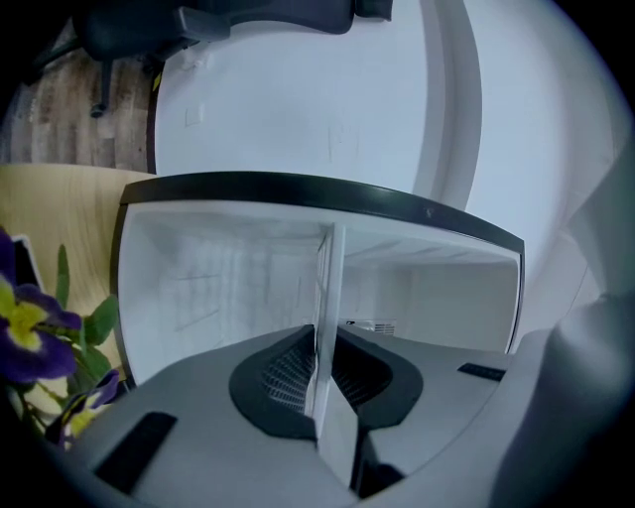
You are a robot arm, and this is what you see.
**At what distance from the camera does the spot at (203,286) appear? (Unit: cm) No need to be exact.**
18 centimetres.

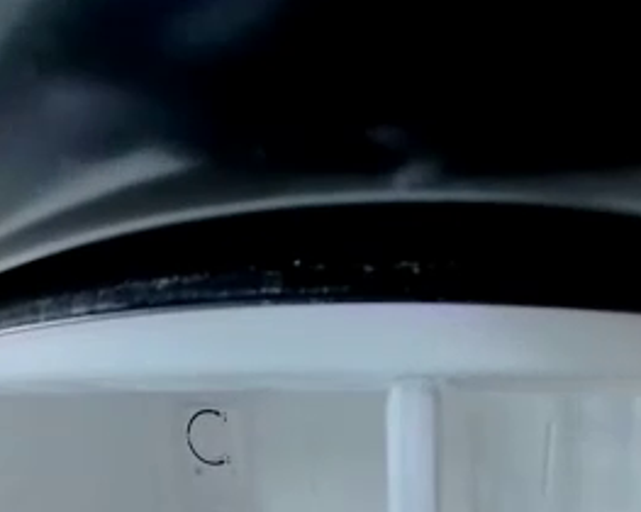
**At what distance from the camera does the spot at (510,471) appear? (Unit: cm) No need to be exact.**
20 centimetres.

